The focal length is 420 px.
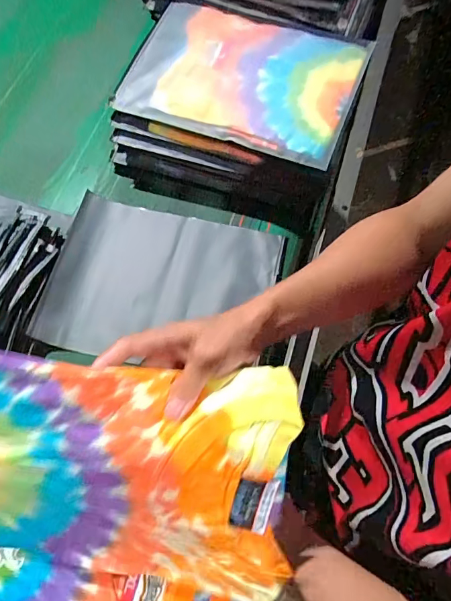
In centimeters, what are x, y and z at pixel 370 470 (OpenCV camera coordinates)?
(15.1, 17.8, 43.5)

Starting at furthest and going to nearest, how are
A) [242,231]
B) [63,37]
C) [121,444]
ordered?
[63,37]
[242,231]
[121,444]

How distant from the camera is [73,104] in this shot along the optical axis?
40.16 inches

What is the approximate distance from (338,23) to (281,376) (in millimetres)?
612

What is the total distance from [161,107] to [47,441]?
1.583ft

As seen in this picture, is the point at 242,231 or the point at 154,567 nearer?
the point at 154,567

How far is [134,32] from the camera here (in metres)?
0.84

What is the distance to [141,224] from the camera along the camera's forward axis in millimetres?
707

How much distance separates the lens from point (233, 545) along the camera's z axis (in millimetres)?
376

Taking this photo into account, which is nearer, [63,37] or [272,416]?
[272,416]

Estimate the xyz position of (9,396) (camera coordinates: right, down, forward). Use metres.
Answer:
(-0.175, 0.078, 0.344)

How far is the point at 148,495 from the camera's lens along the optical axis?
0.36 m

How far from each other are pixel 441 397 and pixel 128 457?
0.25 meters

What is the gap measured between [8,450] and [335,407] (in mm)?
343

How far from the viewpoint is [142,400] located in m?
0.35

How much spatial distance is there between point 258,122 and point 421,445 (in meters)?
0.47

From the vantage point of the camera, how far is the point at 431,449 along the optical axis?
298 mm

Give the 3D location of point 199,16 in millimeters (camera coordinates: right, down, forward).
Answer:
(-41, -453, 666)

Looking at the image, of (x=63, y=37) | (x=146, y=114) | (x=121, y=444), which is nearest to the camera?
(x=121, y=444)

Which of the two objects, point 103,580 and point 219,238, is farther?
point 219,238

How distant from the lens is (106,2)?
0.79m

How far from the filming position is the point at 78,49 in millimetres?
909

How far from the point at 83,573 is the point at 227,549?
5.97 inches
